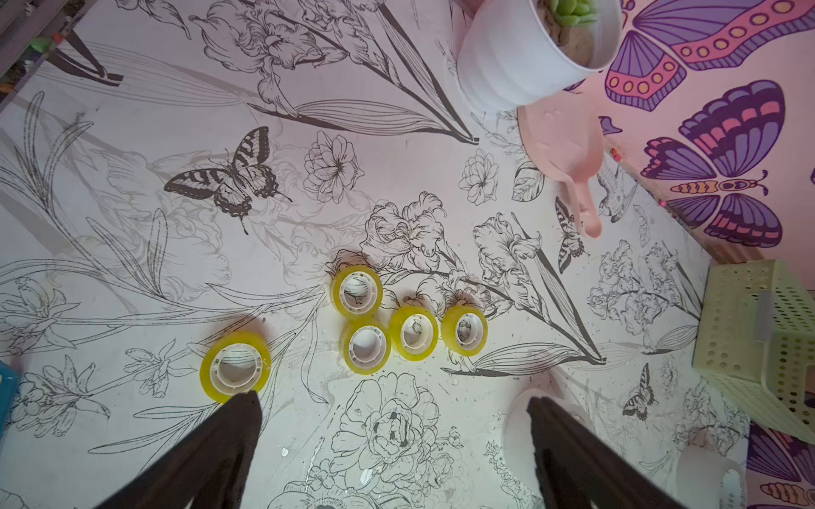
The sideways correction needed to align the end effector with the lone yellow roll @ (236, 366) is 0.126m to the left.
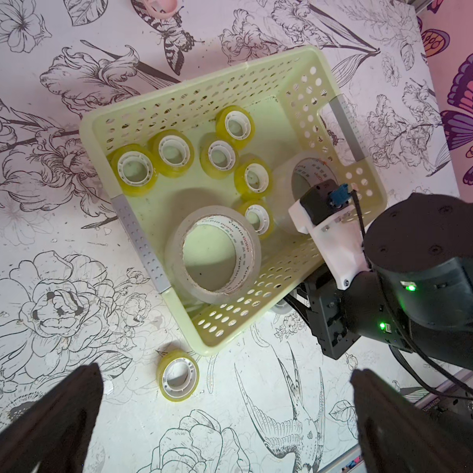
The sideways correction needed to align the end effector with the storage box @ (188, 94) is 0.035m to the left.
